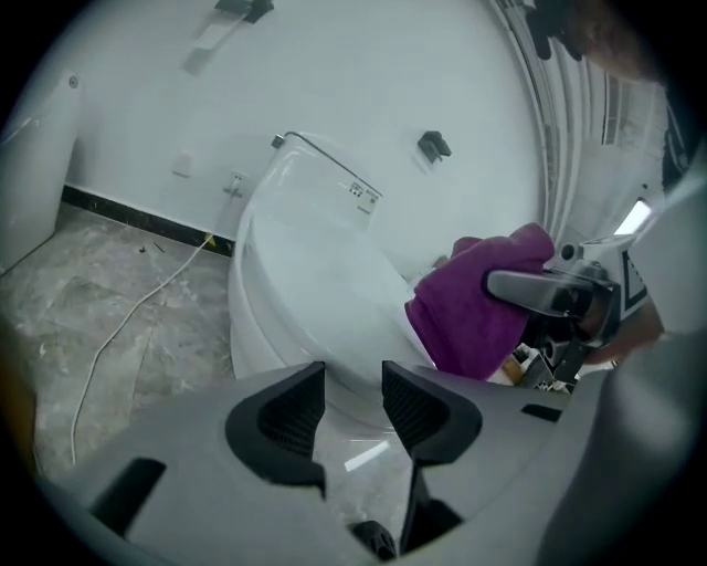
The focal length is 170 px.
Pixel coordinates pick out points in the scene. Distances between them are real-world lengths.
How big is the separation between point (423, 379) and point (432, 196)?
1180 mm

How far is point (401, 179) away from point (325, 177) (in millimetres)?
581

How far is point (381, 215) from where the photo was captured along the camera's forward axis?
923mm

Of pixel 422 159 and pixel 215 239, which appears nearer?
pixel 215 239

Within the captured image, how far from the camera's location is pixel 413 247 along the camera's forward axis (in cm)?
118.2

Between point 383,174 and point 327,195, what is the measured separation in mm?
487

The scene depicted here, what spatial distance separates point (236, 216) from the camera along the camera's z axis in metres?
0.635

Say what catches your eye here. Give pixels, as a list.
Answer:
- toilet (309, 289)

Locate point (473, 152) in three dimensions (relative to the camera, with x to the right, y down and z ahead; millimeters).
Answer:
(823, -903, 836)

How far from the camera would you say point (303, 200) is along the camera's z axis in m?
0.436

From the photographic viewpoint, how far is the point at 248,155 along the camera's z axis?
50.6 cm

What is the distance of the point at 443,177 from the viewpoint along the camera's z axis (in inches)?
35.35

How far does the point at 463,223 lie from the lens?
1.240m

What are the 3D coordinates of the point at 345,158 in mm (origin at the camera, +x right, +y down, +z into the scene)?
(-28, -371, 435)

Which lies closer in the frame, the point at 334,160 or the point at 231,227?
the point at 334,160

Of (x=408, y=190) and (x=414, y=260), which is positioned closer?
(x=408, y=190)

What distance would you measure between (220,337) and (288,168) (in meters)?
0.551

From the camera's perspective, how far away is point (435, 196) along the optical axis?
3.183ft
